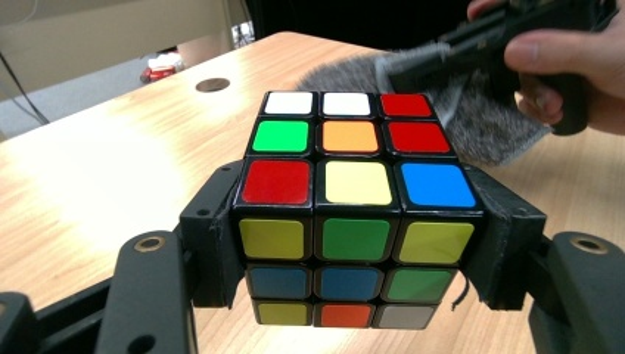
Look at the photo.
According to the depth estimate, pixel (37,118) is 127.7 centimetres from the camera.
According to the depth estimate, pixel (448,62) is 22.2 centimetres from the camera.
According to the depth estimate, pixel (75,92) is 186.3 centimetres from the camera.
